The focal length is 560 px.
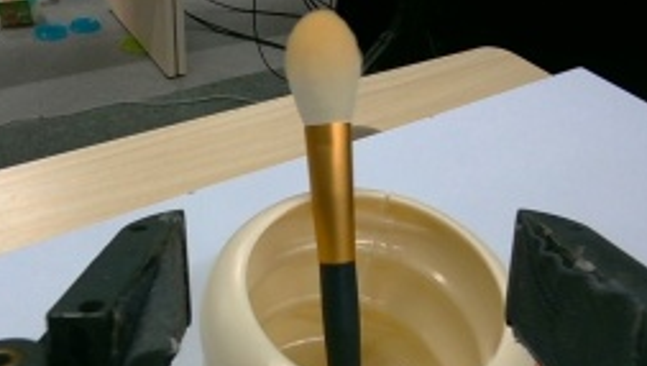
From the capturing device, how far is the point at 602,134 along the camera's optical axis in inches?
17.62

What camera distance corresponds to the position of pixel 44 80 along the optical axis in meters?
1.646

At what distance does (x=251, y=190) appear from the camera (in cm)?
34.4

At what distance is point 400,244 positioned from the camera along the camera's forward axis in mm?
207

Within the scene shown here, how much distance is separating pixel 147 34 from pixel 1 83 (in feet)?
1.501

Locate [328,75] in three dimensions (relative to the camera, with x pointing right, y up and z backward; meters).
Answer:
(0.001, 0.034, -0.178)

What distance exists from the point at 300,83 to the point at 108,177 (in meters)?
0.230

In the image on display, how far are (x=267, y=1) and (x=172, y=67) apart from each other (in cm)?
64.7

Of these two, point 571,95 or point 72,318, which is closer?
point 72,318

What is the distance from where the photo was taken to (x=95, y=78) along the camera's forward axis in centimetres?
170.0

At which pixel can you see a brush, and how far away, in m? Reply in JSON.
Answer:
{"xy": [331, 183], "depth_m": 0.184}

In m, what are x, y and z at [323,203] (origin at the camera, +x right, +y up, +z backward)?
(0.000, -0.007, -0.185)

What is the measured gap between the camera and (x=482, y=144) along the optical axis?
0.415 meters

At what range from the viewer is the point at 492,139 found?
1.387ft

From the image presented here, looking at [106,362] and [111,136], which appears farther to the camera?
[111,136]

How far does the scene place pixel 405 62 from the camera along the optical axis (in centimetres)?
140.0

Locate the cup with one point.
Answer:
(369, 351)

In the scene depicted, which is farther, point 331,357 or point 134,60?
point 134,60

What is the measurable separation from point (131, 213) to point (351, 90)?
18.8 centimetres
